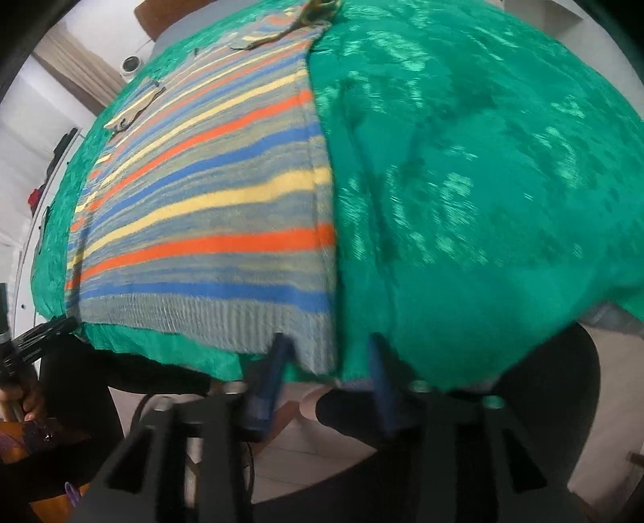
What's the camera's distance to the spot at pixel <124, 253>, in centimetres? Maybe 15.7 cm.
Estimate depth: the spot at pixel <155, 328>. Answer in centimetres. Looks like 15.1 cm.
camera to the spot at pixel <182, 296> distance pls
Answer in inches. I'd say 5.4 in.
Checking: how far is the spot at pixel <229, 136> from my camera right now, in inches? It's 5.4 in away.
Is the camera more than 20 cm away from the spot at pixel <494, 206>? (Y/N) N.
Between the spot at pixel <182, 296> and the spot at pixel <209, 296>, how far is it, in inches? Estimated: 1.0 in.
